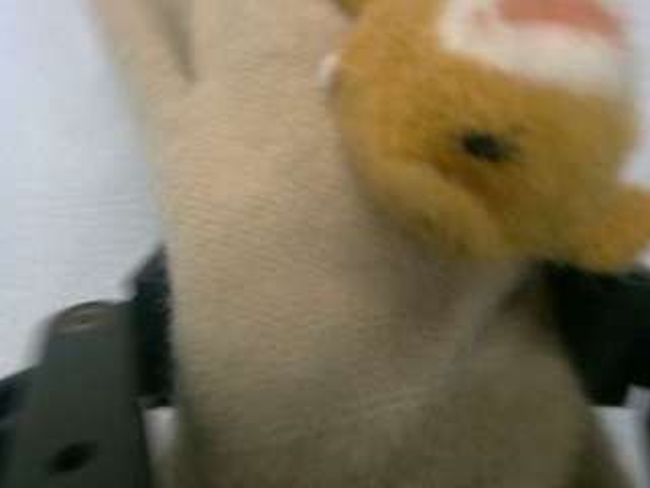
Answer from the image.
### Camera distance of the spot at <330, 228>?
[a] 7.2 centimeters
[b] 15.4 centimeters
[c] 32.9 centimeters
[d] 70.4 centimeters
a

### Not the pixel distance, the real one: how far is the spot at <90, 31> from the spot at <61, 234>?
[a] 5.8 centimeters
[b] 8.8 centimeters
a

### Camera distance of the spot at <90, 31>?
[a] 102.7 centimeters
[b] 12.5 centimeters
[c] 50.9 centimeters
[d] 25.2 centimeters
b

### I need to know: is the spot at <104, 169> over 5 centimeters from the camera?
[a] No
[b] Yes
b

